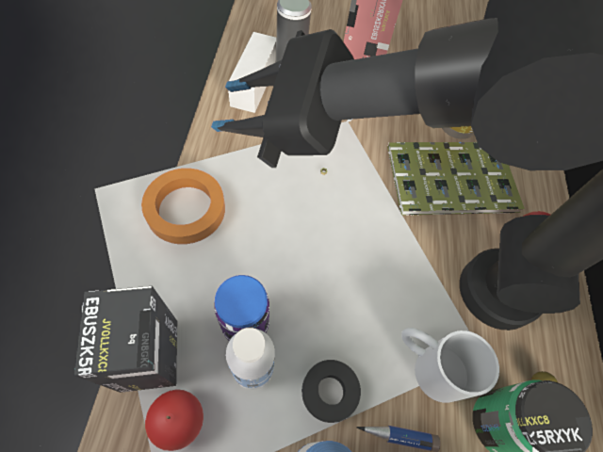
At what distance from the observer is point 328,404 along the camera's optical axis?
0.475 metres

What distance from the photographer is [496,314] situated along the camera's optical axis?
52.6 centimetres

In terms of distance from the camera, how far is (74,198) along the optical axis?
1.507m

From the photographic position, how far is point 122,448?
458mm

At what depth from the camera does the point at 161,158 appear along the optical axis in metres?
1.616

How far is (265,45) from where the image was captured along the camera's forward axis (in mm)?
705

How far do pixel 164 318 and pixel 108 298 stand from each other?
2.78 inches

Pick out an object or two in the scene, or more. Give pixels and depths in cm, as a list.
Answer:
- box [127,340]: 38.4 cm
- mug [457,363]: 52.2 cm

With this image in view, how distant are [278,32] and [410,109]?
46.2 centimetres

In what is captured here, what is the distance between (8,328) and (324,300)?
1.201 meters

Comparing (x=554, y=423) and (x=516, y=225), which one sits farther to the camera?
(x=516, y=225)

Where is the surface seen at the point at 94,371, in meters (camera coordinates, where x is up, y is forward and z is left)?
(-0.129, 0.370, 0.184)

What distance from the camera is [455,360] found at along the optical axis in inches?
20.61

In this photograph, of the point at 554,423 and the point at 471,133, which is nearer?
the point at 554,423

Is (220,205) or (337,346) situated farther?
(220,205)

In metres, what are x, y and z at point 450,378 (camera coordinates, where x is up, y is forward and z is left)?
(-0.188, 0.513, -0.184)

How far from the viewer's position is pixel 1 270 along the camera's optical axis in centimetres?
136.2

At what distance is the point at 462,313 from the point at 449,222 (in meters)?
0.139
